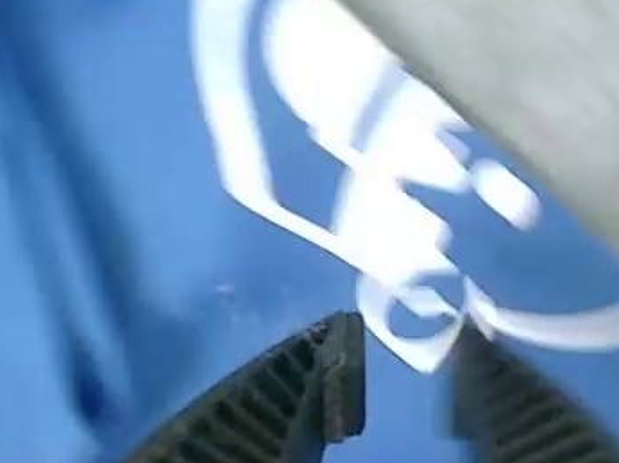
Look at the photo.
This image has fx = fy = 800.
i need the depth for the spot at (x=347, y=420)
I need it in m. About 0.125 m from the camera.
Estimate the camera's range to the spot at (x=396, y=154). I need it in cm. 18.5 cm from the camera.
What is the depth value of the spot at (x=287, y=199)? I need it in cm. Looks like 18.8 cm.
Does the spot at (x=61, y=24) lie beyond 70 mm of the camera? yes
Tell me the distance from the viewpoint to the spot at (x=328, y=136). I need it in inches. It's 7.3 in away.
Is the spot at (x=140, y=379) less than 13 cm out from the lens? no
